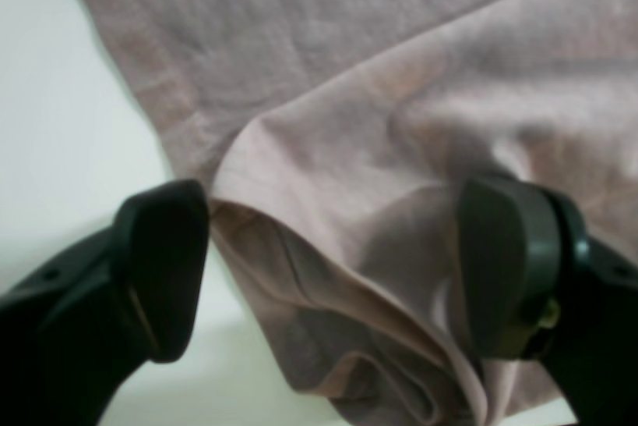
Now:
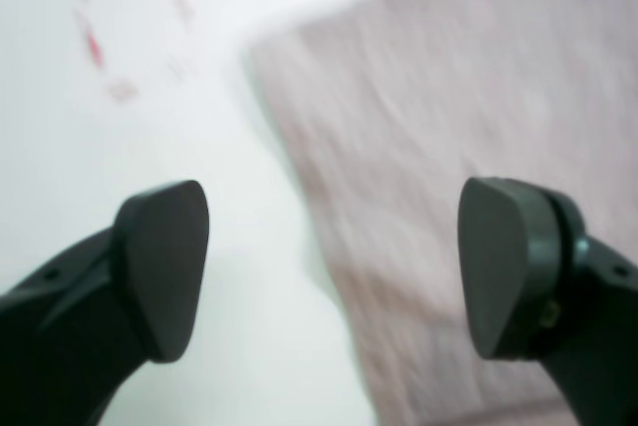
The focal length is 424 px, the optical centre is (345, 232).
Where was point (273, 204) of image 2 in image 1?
out of view
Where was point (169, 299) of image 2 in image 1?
on the gripper
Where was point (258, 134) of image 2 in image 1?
out of view
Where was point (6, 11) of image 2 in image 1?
out of view
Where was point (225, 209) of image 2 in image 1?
out of view
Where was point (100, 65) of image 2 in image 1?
out of view
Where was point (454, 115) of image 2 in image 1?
out of view
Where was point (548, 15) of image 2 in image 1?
out of view
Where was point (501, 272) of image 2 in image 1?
on the gripper
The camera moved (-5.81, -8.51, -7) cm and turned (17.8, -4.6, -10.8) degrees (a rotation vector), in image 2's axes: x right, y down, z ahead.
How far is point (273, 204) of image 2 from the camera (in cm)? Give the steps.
Match in image 1: out of view, so can't triangulate
Depth by eye ≈ 23.7 cm
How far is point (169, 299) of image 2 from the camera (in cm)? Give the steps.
Match in image 1: it moves with the camera, so can't triangulate
Depth by eye ≈ 8.8 cm
